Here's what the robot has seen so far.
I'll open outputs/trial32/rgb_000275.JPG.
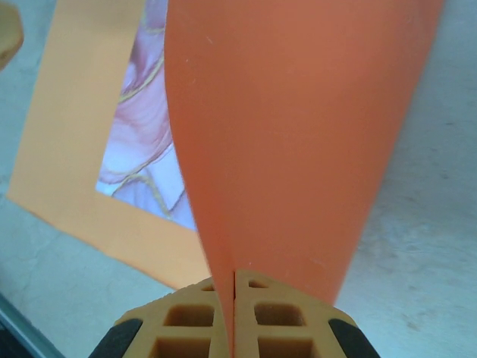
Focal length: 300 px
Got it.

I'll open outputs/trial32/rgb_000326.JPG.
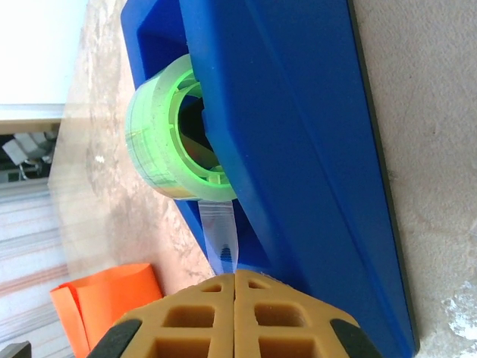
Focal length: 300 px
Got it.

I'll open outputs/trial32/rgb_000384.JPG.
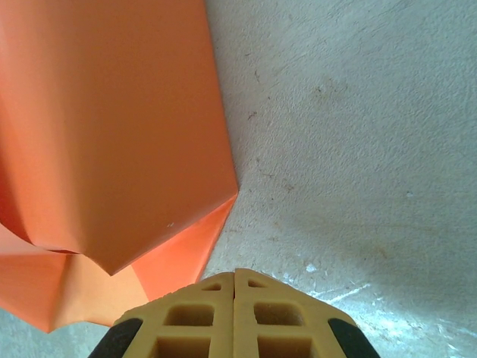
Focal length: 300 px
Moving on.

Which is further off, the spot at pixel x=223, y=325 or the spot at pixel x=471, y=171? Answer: spot at pixel x=471, y=171
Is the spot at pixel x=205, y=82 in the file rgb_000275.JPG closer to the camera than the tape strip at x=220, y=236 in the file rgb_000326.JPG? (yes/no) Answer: no
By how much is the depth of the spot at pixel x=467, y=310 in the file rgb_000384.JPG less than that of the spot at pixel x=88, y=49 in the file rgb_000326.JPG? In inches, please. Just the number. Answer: 10.8
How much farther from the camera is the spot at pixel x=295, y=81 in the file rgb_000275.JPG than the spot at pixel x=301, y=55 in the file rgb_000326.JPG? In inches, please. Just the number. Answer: 3.7
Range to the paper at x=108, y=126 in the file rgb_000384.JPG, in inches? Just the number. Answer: 3.0
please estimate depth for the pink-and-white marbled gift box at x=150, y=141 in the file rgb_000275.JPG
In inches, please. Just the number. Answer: 7.1
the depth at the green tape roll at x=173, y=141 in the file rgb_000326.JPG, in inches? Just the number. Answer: 3.1
